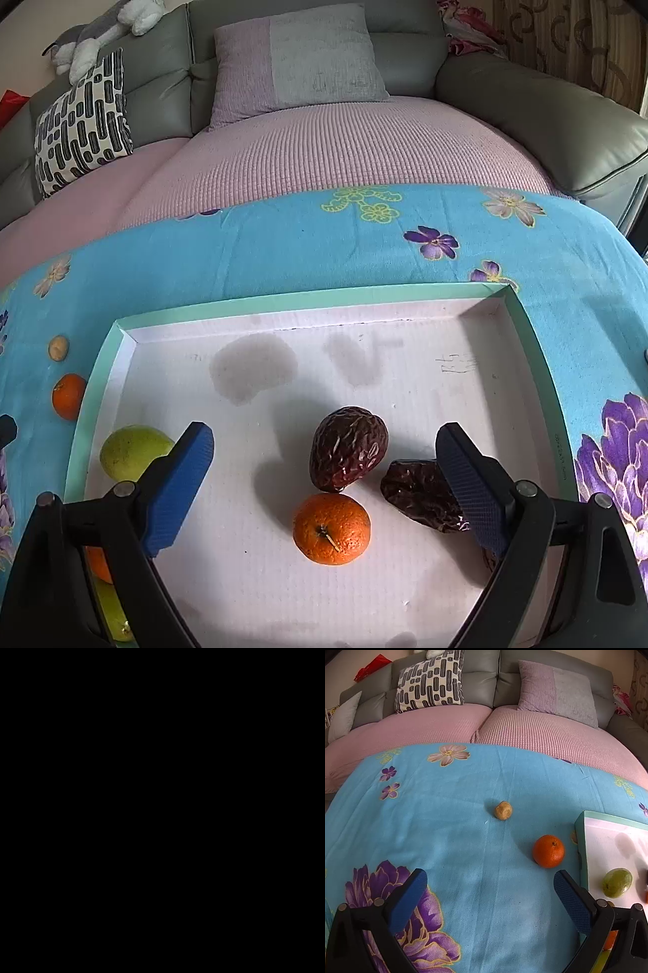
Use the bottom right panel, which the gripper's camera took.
Give me the direct distance from the blue floral cloth at x=462, y=848 to pixel x=574, y=771.
[a] 27.6 centimeters
[b] 117.8 centimeters
[c] 44.7 centimeters
[d] 72.6 centimeters
=> [a] 27.6 centimeters
please estimate depth for the blue floral cloth at x=462, y=848
[a] 9.1 centimeters
[b] 17.9 centimeters
[c] 4.6 centimeters
=> [b] 17.9 centimeters
Between pixel x=529, y=816 and pixel x=510, y=744, how much farther out is the latter?
[a] 16.0 centimeters
[b] 22.6 centimeters
=> [a] 16.0 centimeters
Please give distance of pixel x=398, y=817 from pixel x=375, y=727.
[a] 104.9 centimeters
[b] 45.7 centimeters
[c] 30.1 centimeters
[d] 69.2 centimeters
=> [d] 69.2 centimeters
Between pixel x=375, y=727 and pixel x=573, y=798, which is at greater depth?
[a] pixel x=375, y=727
[b] pixel x=573, y=798
=> [a] pixel x=375, y=727
which one is more distant pixel x=574, y=771 or pixel x=381, y=827
[a] pixel x=381, y=827
[b] pixel x=574, y=771
=> [b] pixel x=574, y=771
what is distance between pixel x=381, y=827 and pixel x=573, y=798
[a] 31.9 centimeters
[b] 109.0 centimeters
[c] 59.0 centimeters
[d] 201.5 centimeters
=> [a] 31.9 centimeters
How far is pixel x=398, y=817 from me, looking through this camera?
[a] 45.8 centimeters
[b] 68.5 centimeters
[c] 20.5 centimeters
[d] 30.6 centimeters
=> [c] 20.5 centimeters
